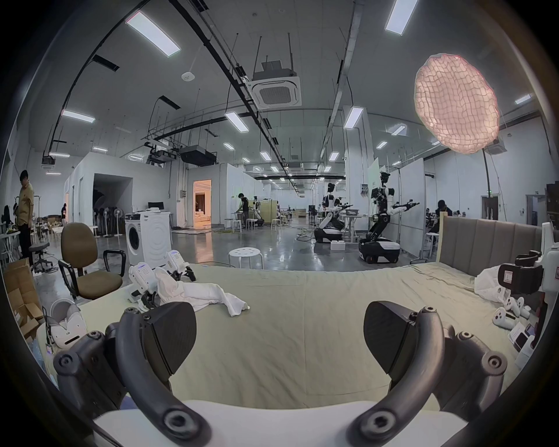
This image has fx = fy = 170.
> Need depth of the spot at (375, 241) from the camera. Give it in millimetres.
2359 mm.
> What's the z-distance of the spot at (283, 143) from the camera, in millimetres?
It's 7457 mm away.
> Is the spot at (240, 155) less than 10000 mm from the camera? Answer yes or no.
Yes.
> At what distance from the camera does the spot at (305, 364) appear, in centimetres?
I'd estimate 30.6 cm.
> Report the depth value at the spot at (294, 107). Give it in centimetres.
Depth: 535.8 cm.
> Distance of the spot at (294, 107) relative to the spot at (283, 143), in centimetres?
I'd say 220.4 cm.
